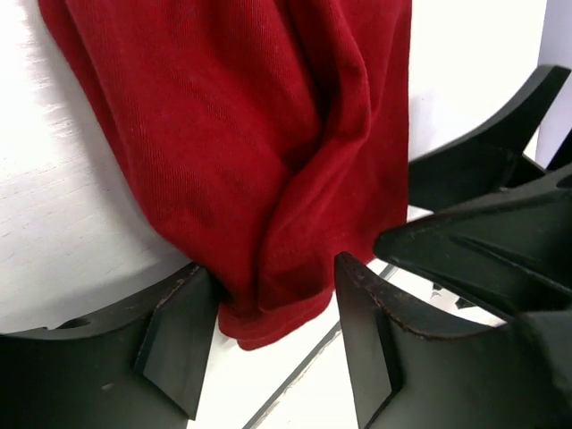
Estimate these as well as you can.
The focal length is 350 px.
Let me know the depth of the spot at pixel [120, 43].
The range from the camera to the spot at pixel [120, 43] is 3.8 in.

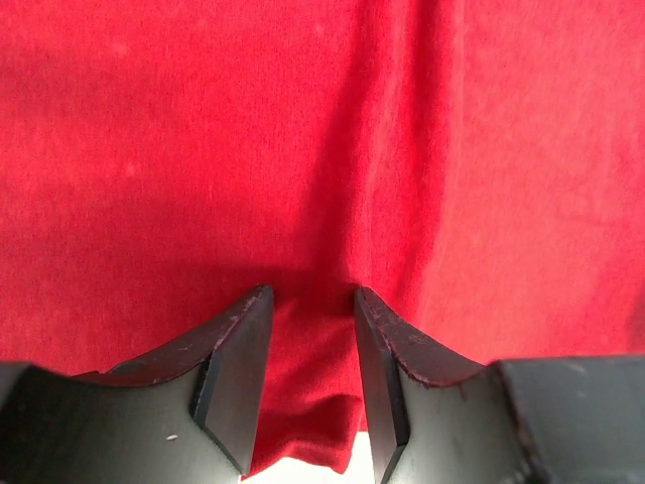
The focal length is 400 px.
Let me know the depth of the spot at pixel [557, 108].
The range from the camera to the spot at pixel [557, 108] is 7.1 in.

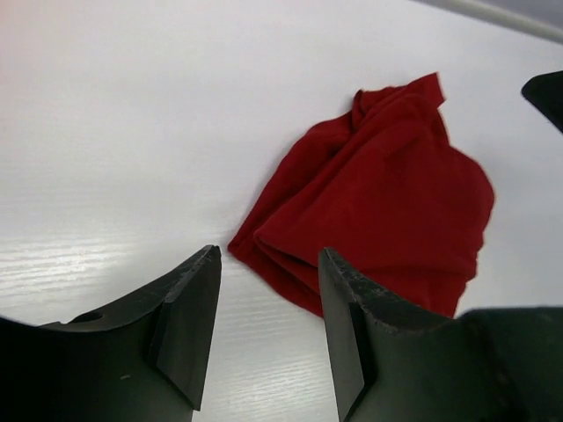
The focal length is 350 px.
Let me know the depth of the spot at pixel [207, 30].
The range from the camera to the spot at pixel [207, 30] is 11.3 in.

